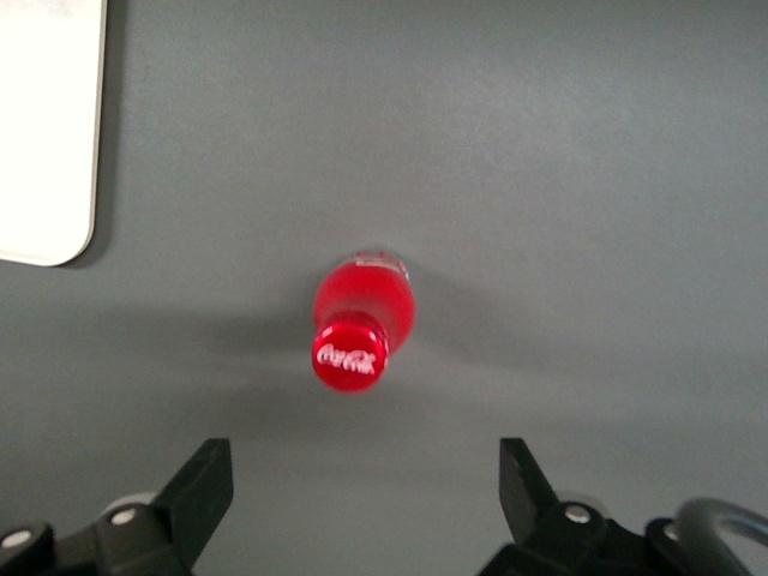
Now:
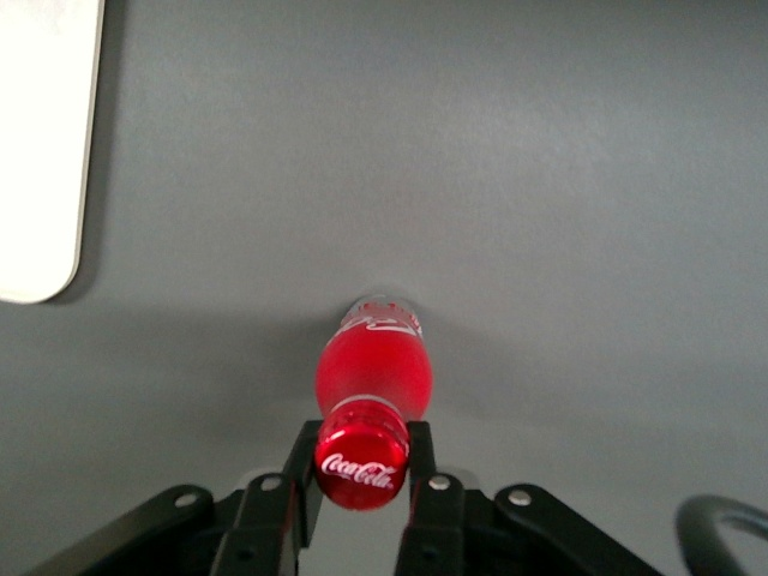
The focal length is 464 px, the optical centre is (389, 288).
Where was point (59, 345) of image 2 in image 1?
[77, 305]
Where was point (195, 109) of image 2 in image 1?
[195, 82]
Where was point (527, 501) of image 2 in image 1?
on the gripper
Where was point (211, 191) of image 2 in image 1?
[213, 158]
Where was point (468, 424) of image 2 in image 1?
[458, 371]
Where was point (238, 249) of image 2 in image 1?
[239, 211]
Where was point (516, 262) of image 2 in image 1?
[499, 217]
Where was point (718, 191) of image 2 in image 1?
[689, 145]
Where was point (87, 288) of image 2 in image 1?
[101, 254]
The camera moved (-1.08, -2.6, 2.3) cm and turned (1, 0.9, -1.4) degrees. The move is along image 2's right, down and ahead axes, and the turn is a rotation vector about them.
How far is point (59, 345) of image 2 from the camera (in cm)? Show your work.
Match in image 1: (77, 305)
Lens distortion: small
Without the rotation = (77, 305) rotated by (-1, -0.9, 1.4) degrees = (66, 306)
Shift in y = 306 - 345 = -39 px
Pixels from centre = 306 - 288 = 18 px
Depth = (focal length * move down - pixels from centre * move ahead) / shift = (464 * (-2.6) - 18 * 2.3) / (-39) = (-1206.4 - 41.4) / (-39) = -1247.8 / (-39) = 32.0 cm
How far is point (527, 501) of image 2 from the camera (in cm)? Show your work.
Match in image 1: it moves with the camera, so can't triangulate
Depth ≈ 10.1 cm
